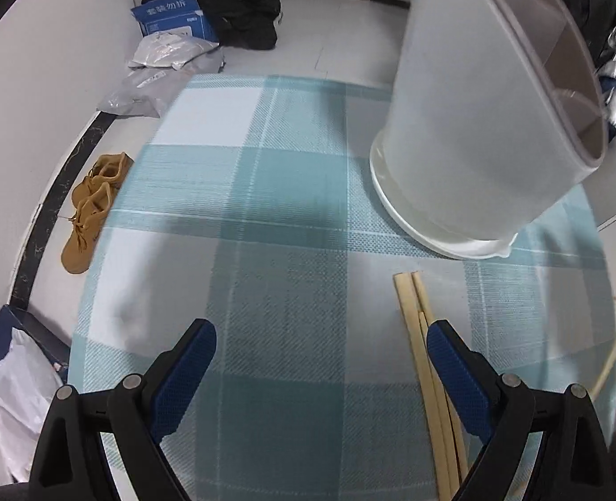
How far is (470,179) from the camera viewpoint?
0.315ft

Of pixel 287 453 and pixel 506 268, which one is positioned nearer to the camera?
pixel 287 453

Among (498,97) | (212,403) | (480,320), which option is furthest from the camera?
(480,320)

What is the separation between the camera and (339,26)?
1136mm

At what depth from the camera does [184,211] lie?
15.4 centimetres

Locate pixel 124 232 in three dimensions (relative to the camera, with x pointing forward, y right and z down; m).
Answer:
(0.145, -0.115, -0.011)

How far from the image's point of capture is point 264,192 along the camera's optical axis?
6.42 inches

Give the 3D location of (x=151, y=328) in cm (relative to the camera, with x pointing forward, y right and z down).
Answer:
(12.5, -8.3, 4.1)

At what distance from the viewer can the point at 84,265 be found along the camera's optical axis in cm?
53.5

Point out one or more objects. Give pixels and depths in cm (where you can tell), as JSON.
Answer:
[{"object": "blue box", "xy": [171, 17]}, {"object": "black bag", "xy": [236, 13]}, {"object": "pale tiled floor", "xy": [343, 31], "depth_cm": 111.0}]

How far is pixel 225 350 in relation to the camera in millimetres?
125

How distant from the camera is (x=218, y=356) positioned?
0.406ft

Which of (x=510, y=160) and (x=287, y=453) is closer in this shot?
(x=510, y=160)

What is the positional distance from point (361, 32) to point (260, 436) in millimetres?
1651

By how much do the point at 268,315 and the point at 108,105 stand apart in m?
1.04

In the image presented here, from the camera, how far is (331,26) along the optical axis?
1134 mm

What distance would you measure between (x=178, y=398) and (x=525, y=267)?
21.6cm

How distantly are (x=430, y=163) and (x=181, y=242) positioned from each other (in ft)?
0.45
